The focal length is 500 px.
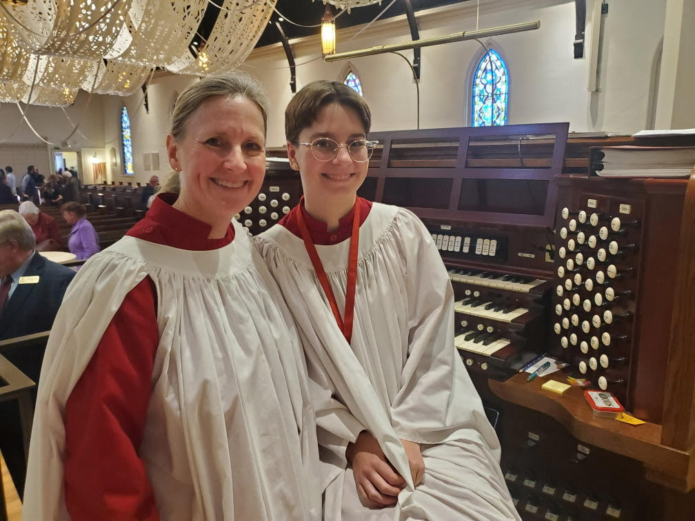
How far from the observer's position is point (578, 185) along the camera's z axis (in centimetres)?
227

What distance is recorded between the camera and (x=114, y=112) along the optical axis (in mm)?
18609

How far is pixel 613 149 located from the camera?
1.95 meters

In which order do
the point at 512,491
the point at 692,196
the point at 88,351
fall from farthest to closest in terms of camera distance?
the point at 512,491, the point at 692,196, the point at 88,351

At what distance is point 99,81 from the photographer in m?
3.78

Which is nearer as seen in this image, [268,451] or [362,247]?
[268,451]

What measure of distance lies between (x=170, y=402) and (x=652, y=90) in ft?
23.9

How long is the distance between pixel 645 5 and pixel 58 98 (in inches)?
266

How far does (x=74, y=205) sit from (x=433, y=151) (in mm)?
4871

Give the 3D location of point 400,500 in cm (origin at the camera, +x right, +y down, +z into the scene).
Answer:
(14, 63, 133)

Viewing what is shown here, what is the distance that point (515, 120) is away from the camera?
25.6 ft

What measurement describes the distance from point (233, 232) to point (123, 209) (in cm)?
932

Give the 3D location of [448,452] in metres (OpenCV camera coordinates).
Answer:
(0.31, 0.58, 1.53)

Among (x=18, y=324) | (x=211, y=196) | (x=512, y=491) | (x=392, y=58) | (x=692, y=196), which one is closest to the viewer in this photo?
(x=211, y=196)

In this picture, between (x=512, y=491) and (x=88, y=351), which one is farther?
(x=512, y=491)

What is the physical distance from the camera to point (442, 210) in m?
3.00

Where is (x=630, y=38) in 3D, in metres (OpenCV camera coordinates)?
(3.63, -2.85, 6.43)

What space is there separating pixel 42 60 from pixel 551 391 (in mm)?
4116

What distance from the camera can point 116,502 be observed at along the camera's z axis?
41.0 inches

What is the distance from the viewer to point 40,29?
2.22m

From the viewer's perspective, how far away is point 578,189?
228 cm

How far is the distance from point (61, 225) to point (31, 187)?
19.4ft

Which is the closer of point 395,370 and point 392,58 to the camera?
point 395,370
